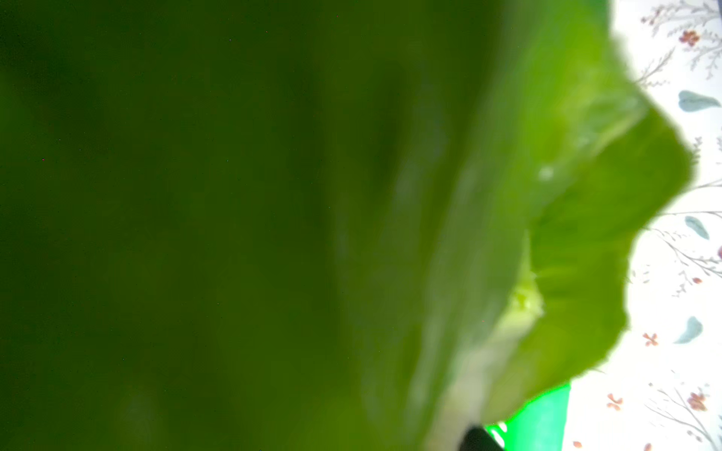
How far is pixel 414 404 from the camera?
8.8cm

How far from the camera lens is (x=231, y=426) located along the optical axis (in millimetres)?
61

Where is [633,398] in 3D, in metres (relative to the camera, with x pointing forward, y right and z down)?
(0.195, 0.220, 0.129)

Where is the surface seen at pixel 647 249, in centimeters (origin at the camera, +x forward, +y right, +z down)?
(20.0, 23.7, 2.2)

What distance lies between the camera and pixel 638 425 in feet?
0.634

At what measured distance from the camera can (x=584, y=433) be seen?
19.6cm

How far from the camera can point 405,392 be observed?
129mm

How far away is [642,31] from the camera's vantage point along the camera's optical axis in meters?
0.177

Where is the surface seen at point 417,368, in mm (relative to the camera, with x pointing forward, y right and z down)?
(84, 23, 46)

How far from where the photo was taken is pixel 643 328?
198mm

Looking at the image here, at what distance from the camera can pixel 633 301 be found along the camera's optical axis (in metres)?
0.200

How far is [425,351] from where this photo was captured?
143 millimetres
